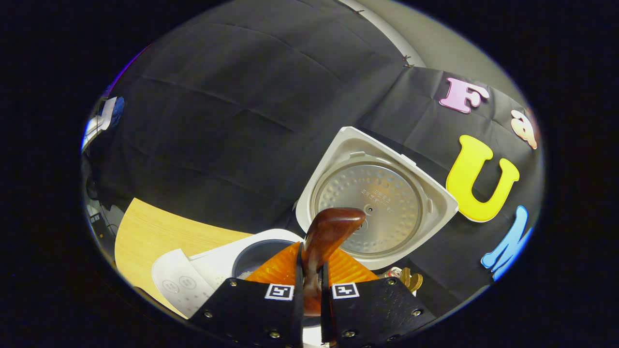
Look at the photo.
the glossy brown wooden spoon at <334, 227> to the surface at <309, 260> dist:
0.039 metres.
the glossy brown wooden spoon at <334, 227> camera range:
0.076 metres.
the surface at <194, 98> minus the surface at <382, 285> depth:
0.316 metres.
depth reading for the surface at <265, 131>:
0.595 metres.
farther from viewpoint the surface at <249, 215> vs the surface at <204, 94>:
The surface at <249, 215>.
the surface at <194, 98> ↔ the surface at <199, 152> distance:
0.261 metres.
the surface at <199, 152> depth from viewpoint:
0.532 metres.
